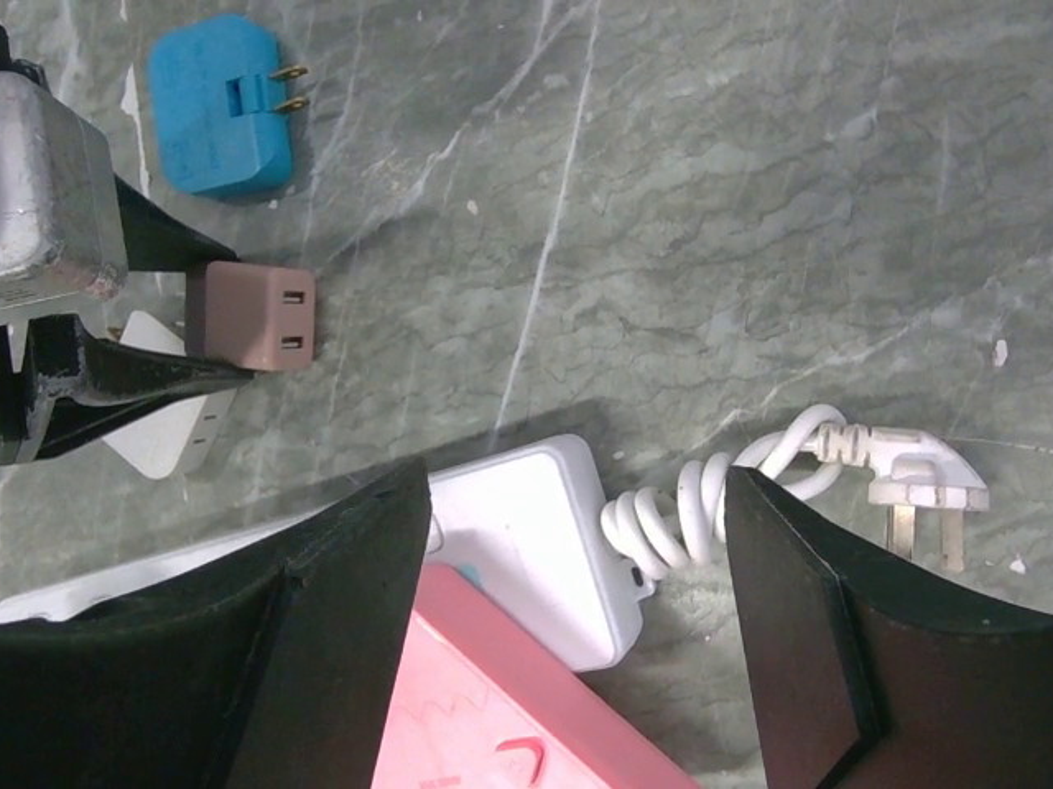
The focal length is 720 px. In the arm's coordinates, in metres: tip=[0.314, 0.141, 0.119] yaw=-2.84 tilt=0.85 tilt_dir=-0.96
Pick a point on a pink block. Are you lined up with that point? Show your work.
Pink block: at (497, 722)
Going straight down, the gripper lands at: (694, 422)
Gap right in the image ≈ -0.047 m
Gap up in the image ≈ -0.087 m
Image right, in the arm's axes = (cos(yaw), sin(yaw)) = (cos(-2.84), sin(-2.84)) = (-0.955, -0.297)
Image up, in the arm's axes = (-sin(yaw), cos(yaw)) = (0.297, -0.955)
Move = gap right × image right + gap up × image up = -0.047 × (-0.955, -0.297) + (-0.087) × (0.297, -0.955) = (0.019, 0.097) m
Goal = tip + move = (0.314, 0.141) + (0.019, 0.097) = (0.333, 0.238) m
Length of the move = √(0.019² + 0.097²) = 0.099 m
Lined up (within 0.02 m)? 0.099 ≥ 0.02, so no
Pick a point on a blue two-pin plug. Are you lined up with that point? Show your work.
Blue two-pin plug: at (216, 74)
Going straight down, the gripper lands at: (694, 422)
Gap right in the image ≈ -0.188 m
Gap up in the image ≈ 0.135 m
Image right, in the arm's axes = (cos(yaw), sin(yaw)) = (cos(-2.84), sin(-2.84)) = (-0.955, -0.297)
Image up, in the arm's axes = (-sin(yaw), cos(yaw)) = (0.297, -0.955)
Move = gap right × image right + gap up × image up = -0.188 × (-0.955, -0.297) + 0.135 × (0.297, -0.955) = (0.220, -0.073) m
Goal = tip + move = (0.314, 0.141) + (0.220, -0.073) = (0.534, 0.068) m
Length of the move = √(0.220² + (-0.073)²) = 0.232 m
Lined up (within 0.02 m)? 0.232 ≥ 0.02, so no
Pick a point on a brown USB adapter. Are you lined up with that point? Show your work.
Brown USB adapter: at (250, 303)
Going straight down, the gripper lands at: (694, 422)
Gap right in the image ≈ -0.169 m
Gap up in the image ≈ 0.044 m
Image right, in the arm's axes = (cos(yaw), sin(yaw)) = (cos(-2.84), sin(-2.84)) = (-0.955, -0.297)
Image up, in the arm's axes = (-sin(yaw), cos(yaw)) = (0.297, -0.955)
Move = gap right × image right + gap up × image up = -0.169 × (-0.955, -0.297) + 0.044 × (0.297, -0.955) = (0.174, 0.008) m
Goal = tip + move = (0.314, 0.141) + (0.174, 0.008) = (0.488, 0.149) m
Length of the move = √(0.174² + 0.008²) = 0.174 m
Lined up (within 0.02 m)? 0.174 ≥ 0.02, so no
